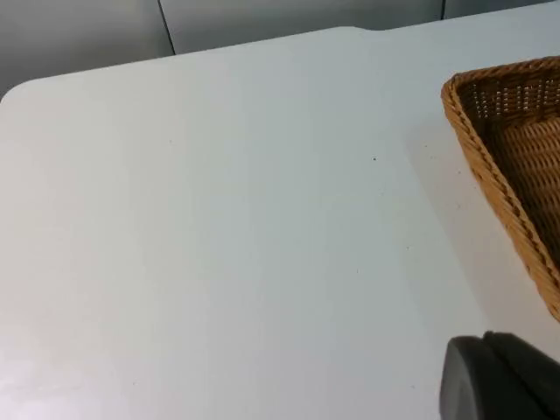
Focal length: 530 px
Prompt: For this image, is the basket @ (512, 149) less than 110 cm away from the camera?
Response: yes

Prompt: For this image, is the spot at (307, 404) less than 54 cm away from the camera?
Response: yes

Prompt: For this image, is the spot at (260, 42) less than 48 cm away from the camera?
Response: no

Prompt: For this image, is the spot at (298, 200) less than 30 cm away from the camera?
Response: no

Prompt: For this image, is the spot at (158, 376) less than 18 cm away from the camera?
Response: no

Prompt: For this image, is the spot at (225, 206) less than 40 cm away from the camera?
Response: no

